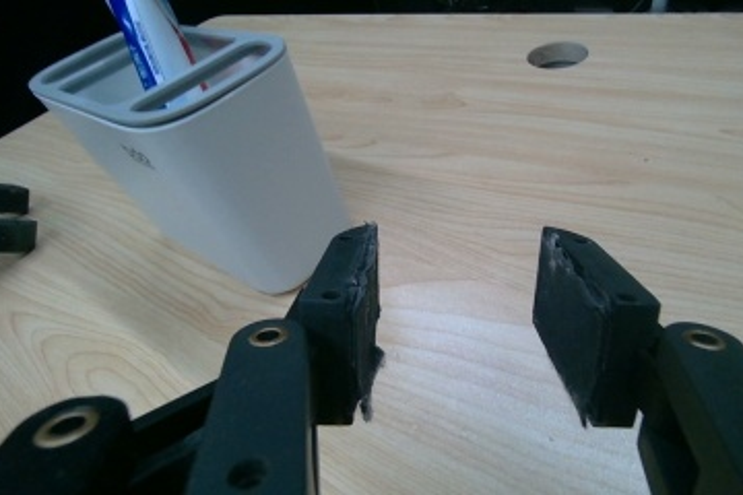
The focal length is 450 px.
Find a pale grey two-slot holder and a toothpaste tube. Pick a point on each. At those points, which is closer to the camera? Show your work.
Pale grey two-slot holder: pixel (205, 143), depth ≈ 18.2 cm
Toothpaste tube: pixel (157, 44), depth ≈ 20.8 cm
Depths: 18.2 < 20.8
Closer: pale grey two-slot holder
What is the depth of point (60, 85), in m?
0.219
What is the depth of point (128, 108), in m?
0.179
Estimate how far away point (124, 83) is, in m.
0.241
